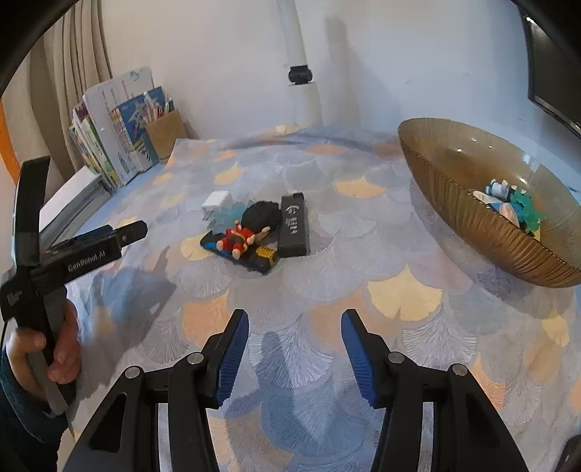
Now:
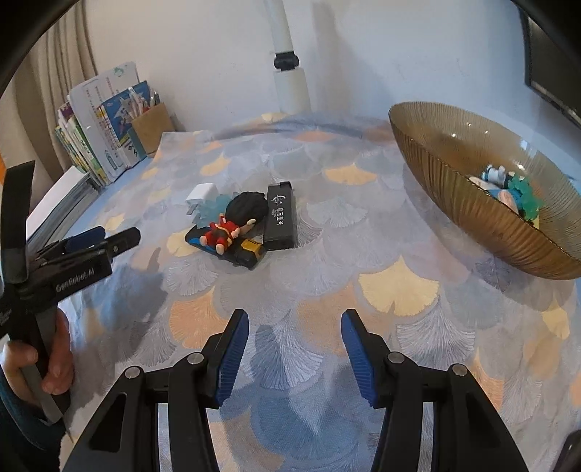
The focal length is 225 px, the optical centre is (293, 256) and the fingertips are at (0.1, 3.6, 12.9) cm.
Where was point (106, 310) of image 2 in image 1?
[117, 309]
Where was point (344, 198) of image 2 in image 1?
[354, 209]
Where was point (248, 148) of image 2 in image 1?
[262, 158]
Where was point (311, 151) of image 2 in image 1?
[323, 164]
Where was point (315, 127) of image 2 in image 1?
[326, 141]
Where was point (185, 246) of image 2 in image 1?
[199, 250]
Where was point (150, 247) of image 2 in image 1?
[163, 250]
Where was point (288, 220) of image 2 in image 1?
[301, 229]
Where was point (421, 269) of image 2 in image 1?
[426, 278]
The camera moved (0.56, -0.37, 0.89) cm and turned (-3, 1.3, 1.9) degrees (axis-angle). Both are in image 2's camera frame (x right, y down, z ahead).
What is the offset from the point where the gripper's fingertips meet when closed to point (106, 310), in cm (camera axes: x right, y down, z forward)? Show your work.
Same point in image 1: (117, 309)
Lens distortion: too large to triangulate
Estimated depth ≈ 16.2 cm
Right of the camera ≈ -18.8 cm
Down from the camera ≈ 5.5 cm
From the fingertips = (right, down, depth) − fingertips = (-18.8, 5.5, 16.2) − (0.1, 3.6, 12.9) = (-18.9, 1.9, 3.3) cm
Between the fingers? no
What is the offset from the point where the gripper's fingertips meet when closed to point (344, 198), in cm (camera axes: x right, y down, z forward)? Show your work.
Same point in image 1: (354, 209)
Lens distortion: small
Corrected for the turn = (354, 209) rotated by (3, -1.3, -1.9) degrees = (347, 195)
Disparity in x = 347 − 344 = 3 px, too small to triangulate
Estimated depth ≈ 20.7 cm
Right of the camera ≈ 4.9 cm
Down from the camera ≈ -5.6 cm
From the fingertips = (right, down, depth) − fingertips = (4.9, -5.6, 20.7) − (0.1, 3.6, 12.9) = (4.8, -9.2, 7.8) cm
Between the fingers? no
